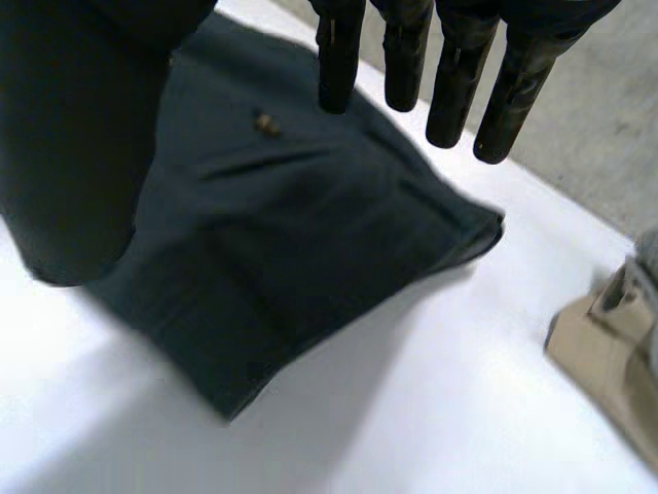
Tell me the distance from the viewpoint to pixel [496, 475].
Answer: 0.178 meters.
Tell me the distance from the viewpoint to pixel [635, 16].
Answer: 0.468 meters.
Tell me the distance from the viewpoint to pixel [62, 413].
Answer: 0.127 meters.
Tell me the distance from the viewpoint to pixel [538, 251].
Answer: 0.378 meters.
